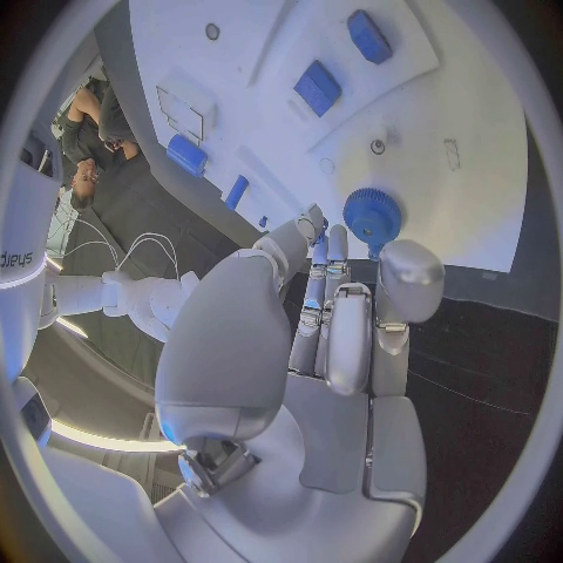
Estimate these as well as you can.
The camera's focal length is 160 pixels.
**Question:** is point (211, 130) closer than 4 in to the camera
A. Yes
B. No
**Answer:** B

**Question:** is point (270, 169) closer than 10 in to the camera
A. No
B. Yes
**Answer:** B

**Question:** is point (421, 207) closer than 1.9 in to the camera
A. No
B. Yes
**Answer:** A

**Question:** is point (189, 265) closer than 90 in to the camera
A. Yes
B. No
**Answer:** A

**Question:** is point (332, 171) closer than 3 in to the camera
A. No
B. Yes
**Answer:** A

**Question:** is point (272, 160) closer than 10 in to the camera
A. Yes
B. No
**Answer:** A

